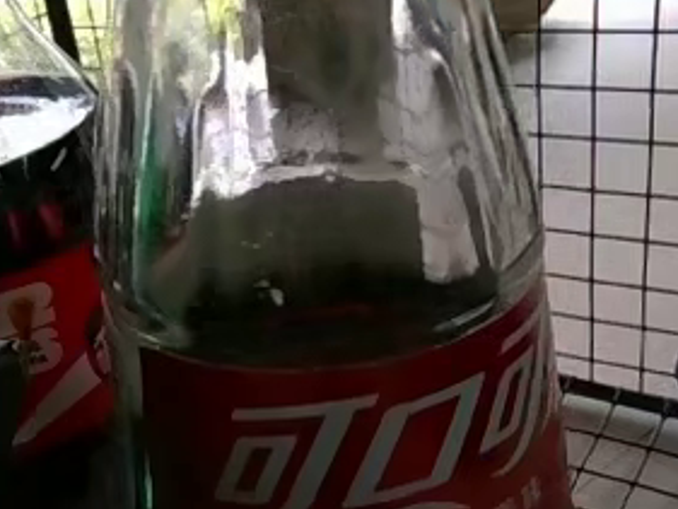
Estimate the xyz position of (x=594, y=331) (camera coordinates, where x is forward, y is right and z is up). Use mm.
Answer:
(293, 77, -23)

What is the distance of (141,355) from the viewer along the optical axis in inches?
3.90

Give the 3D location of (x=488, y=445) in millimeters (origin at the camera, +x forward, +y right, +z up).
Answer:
(98, 15, -19)

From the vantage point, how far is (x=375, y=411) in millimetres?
92

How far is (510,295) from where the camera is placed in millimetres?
99

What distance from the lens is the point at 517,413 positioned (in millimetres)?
101

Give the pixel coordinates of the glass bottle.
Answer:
(329,423)

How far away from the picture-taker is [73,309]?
138 mm

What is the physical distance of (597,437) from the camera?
0.246 metres

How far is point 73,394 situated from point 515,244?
0.245ft

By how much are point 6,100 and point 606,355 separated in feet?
0.642

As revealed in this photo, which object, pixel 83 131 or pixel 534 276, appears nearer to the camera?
pixel 534 276

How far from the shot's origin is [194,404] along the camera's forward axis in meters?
0.095

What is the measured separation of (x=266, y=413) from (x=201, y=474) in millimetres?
11

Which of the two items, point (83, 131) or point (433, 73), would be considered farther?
point (83, 131)

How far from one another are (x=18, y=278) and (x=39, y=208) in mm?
10

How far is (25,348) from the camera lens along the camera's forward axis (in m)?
0.135
